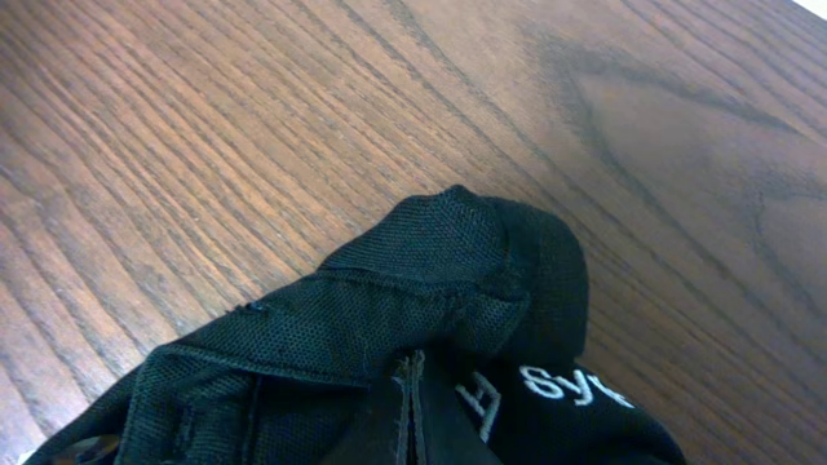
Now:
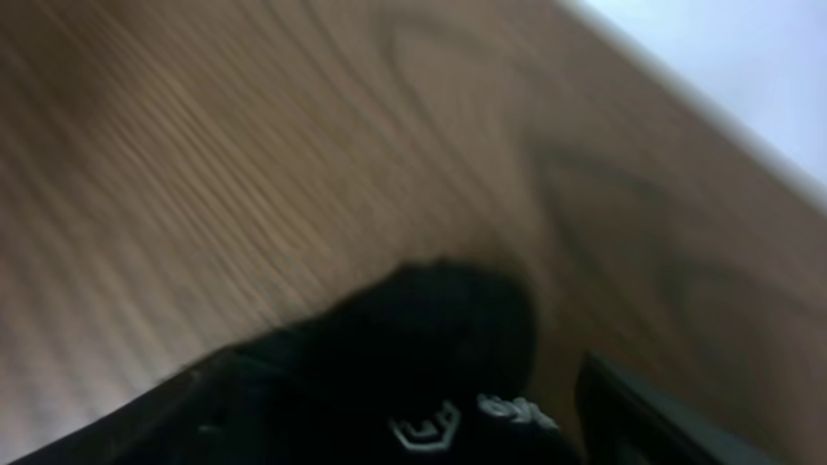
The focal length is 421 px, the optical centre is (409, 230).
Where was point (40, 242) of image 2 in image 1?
out of view
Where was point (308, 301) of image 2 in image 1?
[296, 270]
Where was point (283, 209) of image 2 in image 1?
[258, 163]
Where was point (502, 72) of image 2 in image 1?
out of view
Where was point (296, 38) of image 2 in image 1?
out of view
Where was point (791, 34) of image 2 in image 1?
out of view
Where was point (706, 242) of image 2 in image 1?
[791, 155]
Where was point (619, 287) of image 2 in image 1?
[684, 220]
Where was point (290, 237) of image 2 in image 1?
[268, 194]
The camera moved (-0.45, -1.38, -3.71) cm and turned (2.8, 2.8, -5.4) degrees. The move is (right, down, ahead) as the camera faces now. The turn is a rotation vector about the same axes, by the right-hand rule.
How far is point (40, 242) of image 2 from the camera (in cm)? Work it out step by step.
In image 1: out of view, so can't triangulate
Estimated depth ≈ 17.5 cm
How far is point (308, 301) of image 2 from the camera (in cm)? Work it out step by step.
In image 1: (296, 270)
Lens distortion: small
Without the rotation = (296, 270) rotated by (-2.8, -2.8, 5.4) degrees = (269, 280)
Parallax in x = 269 - 308 = -39 px
Pixels from centre = 269 - 409 = -140 px
Depth = (focal length × move right - pixels from centre × move ahead) / parallax = (421 × (-0.45) - (-140) × (-3.71)) / (-39) = (-189.45 - 519.4) / (-39) = -708.85 / (-39) = 18.2 cm
